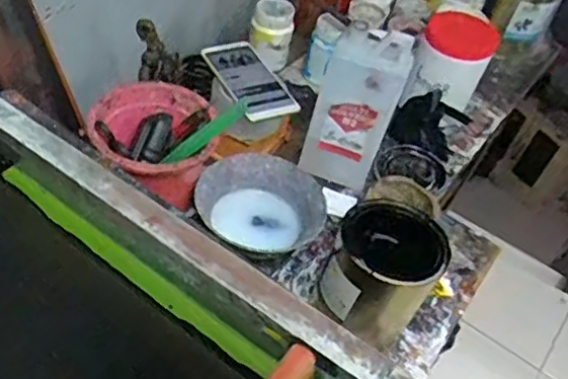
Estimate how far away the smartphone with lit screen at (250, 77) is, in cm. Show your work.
Endpoints: (202, 49), (299, 111)
Real span: about 15.3 cm
Span in pixels = sqrt((299 - 202)^2 + (111 - 49)^2) = 115 px
Focal length: about 620 px
Depth = focal length * real span / span in pixels = 620 * 15.3 / 115 = 82.5 cm
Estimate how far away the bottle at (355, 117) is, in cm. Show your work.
Endpoints: (394, 31), (334, 183)
Real span: about 21.1 cm
Span in pixels = sqrt((394 - 334)^2 + (183 - 31)^2) = 163 px
Depth = focal length * real span / span in pixels = 620 * 21.1 / 163 = 80.3 cm
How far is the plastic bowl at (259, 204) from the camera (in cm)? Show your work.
Endpoints: (194, 204), (326, 205)
Real span: about 16.2 cm
Span in pixels = sqrt((326 - 194)^2 + (205 - 204)^2) = 132 px
Depth = focal length * real span / span in pixels = 620 * 16.2 / 132 = 76.1 cm
